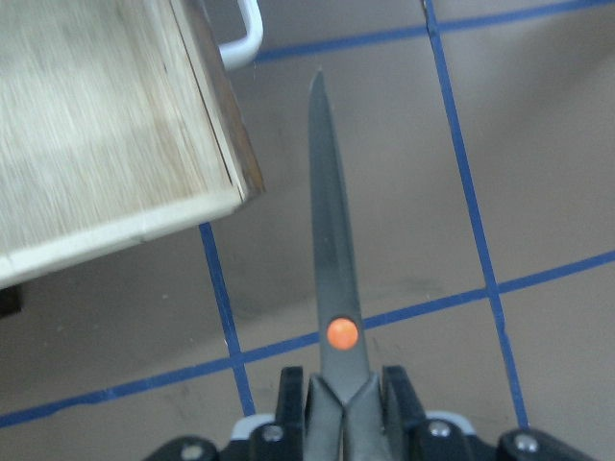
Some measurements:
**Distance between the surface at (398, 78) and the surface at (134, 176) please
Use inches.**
It comes to 10.0in.

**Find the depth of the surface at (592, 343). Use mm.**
424mm or so.

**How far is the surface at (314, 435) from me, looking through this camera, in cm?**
13.6cm, roughly.

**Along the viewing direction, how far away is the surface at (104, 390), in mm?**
The surface at (104, 390) sits about 362mm away.

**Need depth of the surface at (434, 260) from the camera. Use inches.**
About 15.9in.

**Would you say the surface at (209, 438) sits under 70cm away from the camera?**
yes

